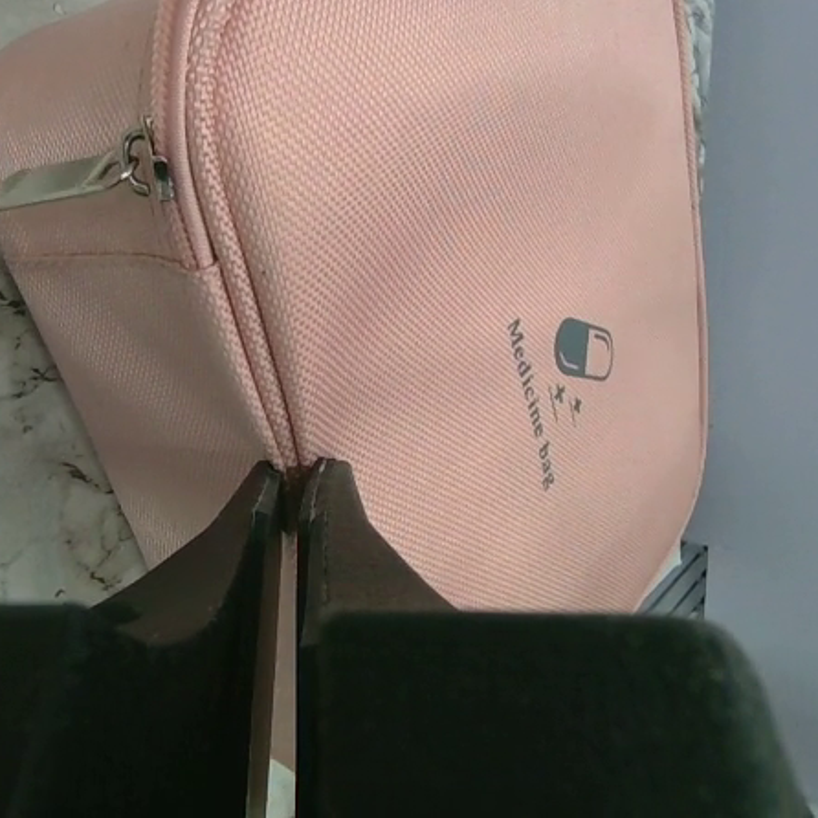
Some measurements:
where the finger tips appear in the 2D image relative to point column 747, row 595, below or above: above
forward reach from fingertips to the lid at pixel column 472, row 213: 5 cm
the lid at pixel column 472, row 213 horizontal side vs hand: right
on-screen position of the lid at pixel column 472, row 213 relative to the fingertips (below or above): above
